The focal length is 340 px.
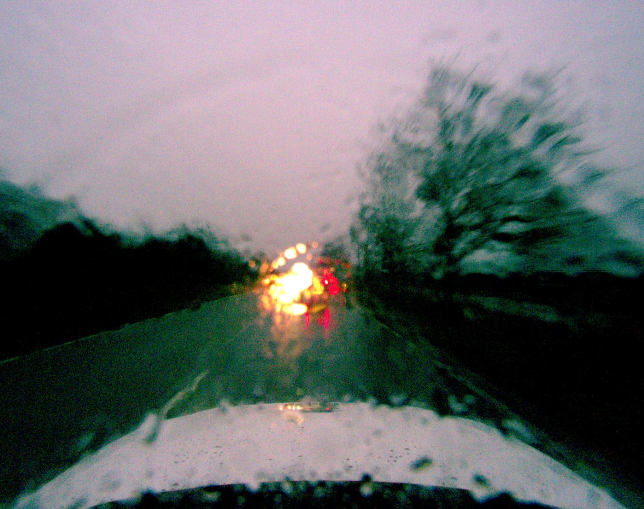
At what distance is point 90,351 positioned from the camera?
6.63m

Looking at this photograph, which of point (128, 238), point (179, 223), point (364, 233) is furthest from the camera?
point (364, 233)

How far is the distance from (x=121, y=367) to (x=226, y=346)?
225 centimetres

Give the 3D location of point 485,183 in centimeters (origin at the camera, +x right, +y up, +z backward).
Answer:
(519, 223, -1131)

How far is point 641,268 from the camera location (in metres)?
7.01

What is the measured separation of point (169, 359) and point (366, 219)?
23.3 meters

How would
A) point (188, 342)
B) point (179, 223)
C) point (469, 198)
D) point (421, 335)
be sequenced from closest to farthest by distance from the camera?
point (188, 342) → point (421, 335) → point (469, 198) → point (179, 223)

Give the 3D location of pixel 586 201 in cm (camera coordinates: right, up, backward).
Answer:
(840, 164, -1141)

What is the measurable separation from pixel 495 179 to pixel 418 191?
15.2 ft

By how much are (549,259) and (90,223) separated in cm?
1867

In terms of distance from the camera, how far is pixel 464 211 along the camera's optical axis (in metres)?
13.0

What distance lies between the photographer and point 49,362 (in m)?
5.75

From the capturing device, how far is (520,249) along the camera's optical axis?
35.7 ft

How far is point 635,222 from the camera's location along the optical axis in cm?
1007

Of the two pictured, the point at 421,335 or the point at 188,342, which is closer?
the point at 188,342

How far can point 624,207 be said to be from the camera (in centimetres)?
1046

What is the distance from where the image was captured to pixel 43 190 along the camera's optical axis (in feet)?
45.0

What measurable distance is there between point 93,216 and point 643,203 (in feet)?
69.9

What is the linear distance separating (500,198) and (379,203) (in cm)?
1687

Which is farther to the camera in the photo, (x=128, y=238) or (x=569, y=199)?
(x=128, y=238)

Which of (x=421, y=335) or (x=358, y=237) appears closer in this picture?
(x=421, y=335)

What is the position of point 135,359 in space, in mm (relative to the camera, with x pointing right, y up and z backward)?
(-3443, -1908, -6065)

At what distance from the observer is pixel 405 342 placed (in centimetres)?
780
